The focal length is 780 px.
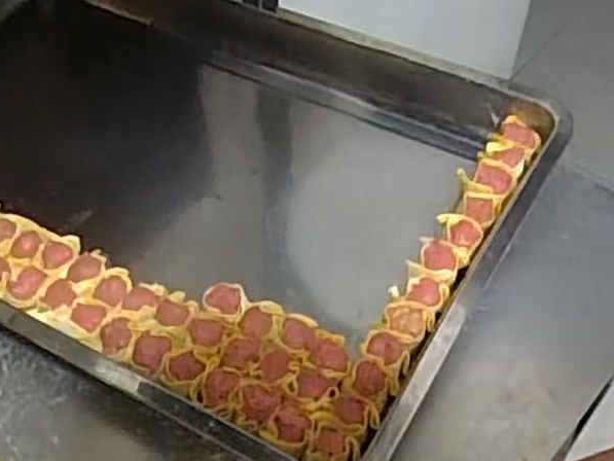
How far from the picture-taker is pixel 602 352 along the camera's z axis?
0.568 metres

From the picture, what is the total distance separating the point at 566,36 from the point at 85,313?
1602 mm

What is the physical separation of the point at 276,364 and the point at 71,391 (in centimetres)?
15.3

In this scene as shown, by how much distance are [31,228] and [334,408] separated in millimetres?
280

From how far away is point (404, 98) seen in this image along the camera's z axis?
70.8 centimetres

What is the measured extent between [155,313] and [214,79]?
0.291 metres

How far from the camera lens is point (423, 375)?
0.500 metres

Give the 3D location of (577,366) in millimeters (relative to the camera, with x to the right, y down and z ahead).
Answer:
(192, 99, 559)

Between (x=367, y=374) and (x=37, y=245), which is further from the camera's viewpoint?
(x=37, y=245)

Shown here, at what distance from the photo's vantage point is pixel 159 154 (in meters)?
0.722

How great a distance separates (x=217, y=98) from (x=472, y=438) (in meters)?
0.398

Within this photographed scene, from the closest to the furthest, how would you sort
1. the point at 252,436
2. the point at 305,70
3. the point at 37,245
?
the point at 252,436 → the point at 37,245 → the point at 305,70

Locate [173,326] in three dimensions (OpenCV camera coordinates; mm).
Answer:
(-95, 68, 540)

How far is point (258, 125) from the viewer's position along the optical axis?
0.741m

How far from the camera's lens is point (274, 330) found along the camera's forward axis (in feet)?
1.769

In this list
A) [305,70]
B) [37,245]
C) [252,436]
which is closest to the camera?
[252,436]

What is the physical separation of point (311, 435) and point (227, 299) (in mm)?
123

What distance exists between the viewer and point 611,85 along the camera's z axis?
188.1 cm

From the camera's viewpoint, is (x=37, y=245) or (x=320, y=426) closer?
(x=320, y=426)

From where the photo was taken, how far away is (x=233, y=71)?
2.525 ft

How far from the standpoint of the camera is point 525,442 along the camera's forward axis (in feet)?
1.712

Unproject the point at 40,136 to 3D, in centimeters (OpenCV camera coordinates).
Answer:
(-24.2, -8.3, 71.0)

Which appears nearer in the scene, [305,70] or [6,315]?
[6,315]
